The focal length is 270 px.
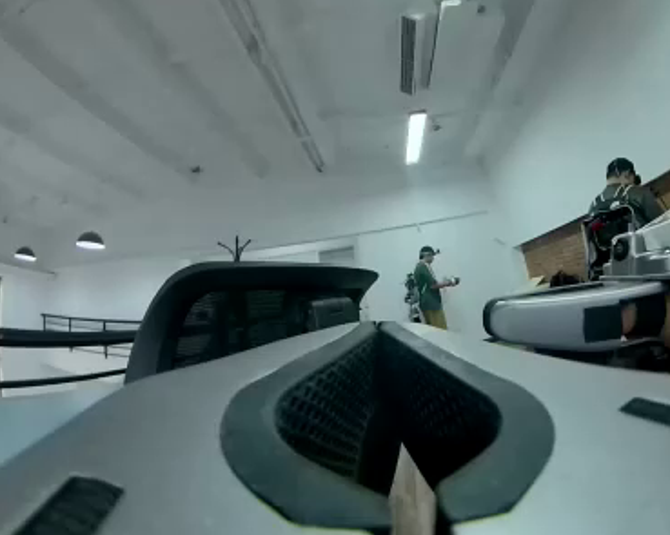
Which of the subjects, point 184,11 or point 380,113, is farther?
point 380,113

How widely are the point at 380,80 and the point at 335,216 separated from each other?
304.0 centimetres

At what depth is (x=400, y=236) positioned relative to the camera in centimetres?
575.4

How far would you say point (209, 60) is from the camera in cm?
286.7

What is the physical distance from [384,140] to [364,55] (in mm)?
2132

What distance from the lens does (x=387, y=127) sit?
454.0cm

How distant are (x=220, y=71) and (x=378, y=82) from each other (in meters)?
2.335

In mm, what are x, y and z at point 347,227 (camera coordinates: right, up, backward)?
(261, 836, -5800)

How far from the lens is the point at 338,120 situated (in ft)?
14.196

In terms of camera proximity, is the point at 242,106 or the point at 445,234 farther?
the point at 445,234

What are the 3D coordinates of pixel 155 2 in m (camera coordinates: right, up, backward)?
(-2.204, 2.736, -1.920)

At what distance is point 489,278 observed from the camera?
5416 mm

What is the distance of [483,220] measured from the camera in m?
5.485

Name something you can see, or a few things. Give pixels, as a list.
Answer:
- black mesh-backed office chair [247, 316]

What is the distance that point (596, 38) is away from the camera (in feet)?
5.300

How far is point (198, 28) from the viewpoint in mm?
2358

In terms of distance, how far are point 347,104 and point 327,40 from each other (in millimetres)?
1278
